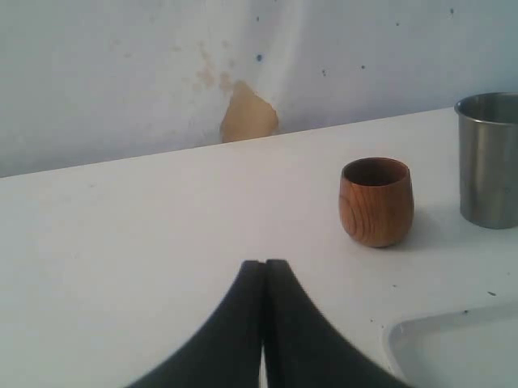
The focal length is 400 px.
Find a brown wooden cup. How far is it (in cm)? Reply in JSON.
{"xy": [376, 203], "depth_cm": 37.8}
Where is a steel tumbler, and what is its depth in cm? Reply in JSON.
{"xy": [490, 162], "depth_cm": 37.4}
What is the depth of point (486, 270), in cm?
36.7
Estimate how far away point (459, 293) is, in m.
0.347
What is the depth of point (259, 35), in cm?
68.6
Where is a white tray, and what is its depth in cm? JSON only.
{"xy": [405, 335], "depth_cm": 31.4}
